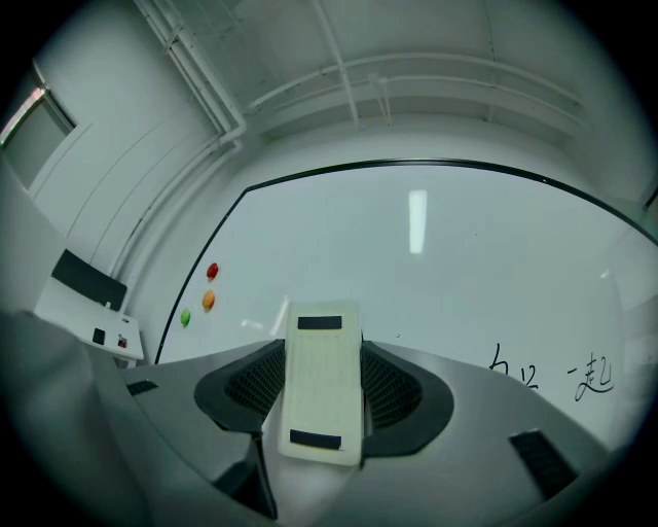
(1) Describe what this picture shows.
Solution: A gripper with dark pads holds a pale rectangular object in front of a whiteboard that has some black handwriting and three small colored magnets on it.
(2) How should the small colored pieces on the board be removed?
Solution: Pinch and pull gently.
(3) how far away is the spot at pixel <423, 219> from the camera in this shot
I need it in cm. Use a full sentence.
Solution: The spot at pixel <423, 219> sits 14 cm from the camera.
(4) Need the farther of the whiteboard at pixel <433, 269> and the white rectangular eraser at pixel <323, 381> from the camera. Use a full sentence.
Solution: For the whiteboard at pixel <433, 269> versus the white rectangular eraser at pixel <323, 381>, the deeper object is the whiteboard.
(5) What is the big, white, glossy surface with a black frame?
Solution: It is a whiteboard.
(6) Say which is more distant from the camera: the spot at pixel <438, 306> or the spot at pixel <195, 332>. Use a full sentence.
Solution: In this photo, of the spot at pixel <438, 306> and the spot at pixel <195, 332>, the more distant one is the spot at pixel <195, 332>.
